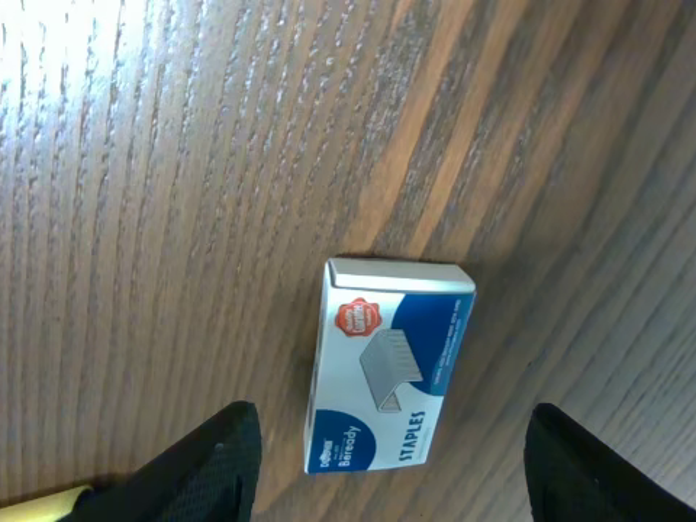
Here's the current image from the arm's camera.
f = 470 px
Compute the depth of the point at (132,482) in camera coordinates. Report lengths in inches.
about 2.6 in
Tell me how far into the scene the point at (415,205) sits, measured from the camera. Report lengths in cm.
about 10.1 cm
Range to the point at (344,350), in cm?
about 9.7 cm
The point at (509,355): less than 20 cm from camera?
yes
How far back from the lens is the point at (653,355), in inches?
about 5.1 in
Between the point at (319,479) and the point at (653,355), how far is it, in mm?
about 104 mm
